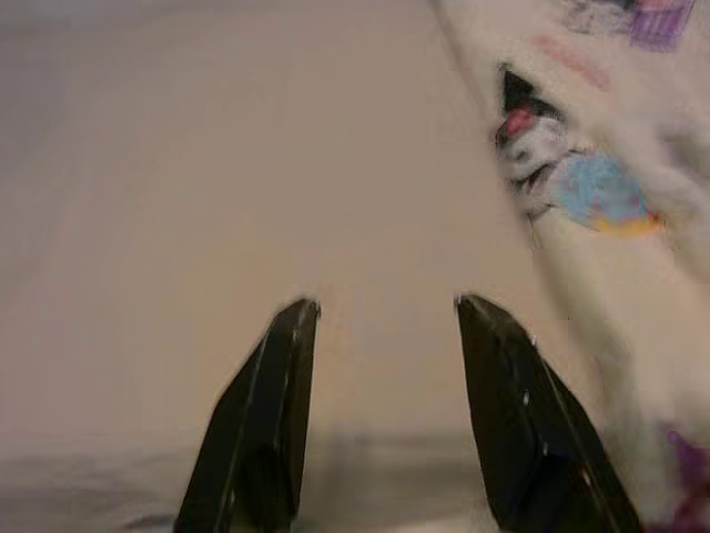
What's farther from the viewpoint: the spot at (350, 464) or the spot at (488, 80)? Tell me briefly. The spot at (488, 80) is deeper.
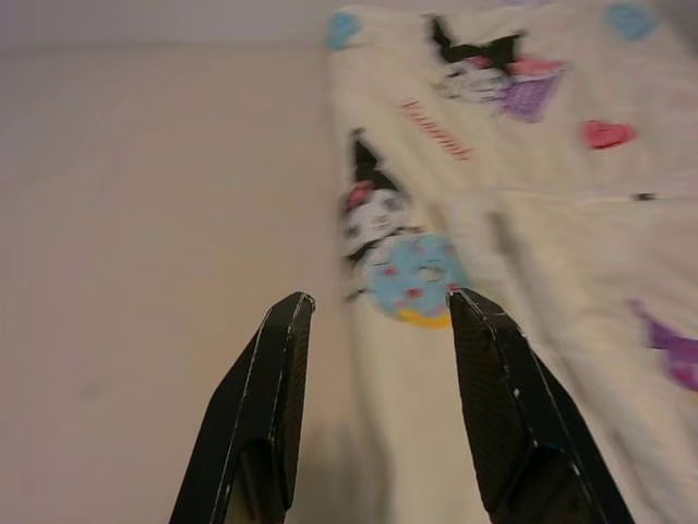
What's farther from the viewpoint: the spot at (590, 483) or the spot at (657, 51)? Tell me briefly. The spot at (657, 51) is deeper.
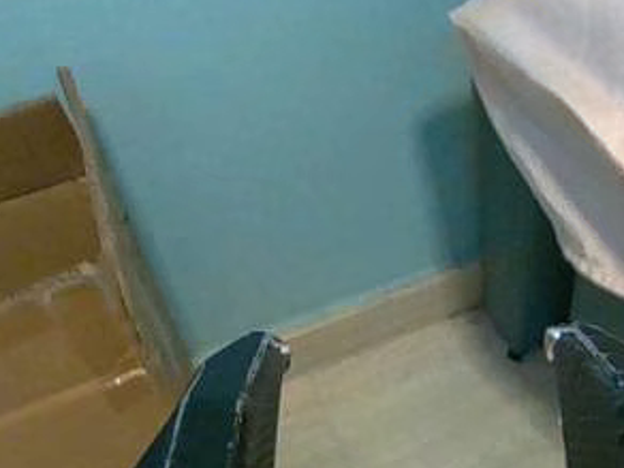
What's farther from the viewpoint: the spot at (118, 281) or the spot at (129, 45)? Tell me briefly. The spot at (129, 45) is deeper.
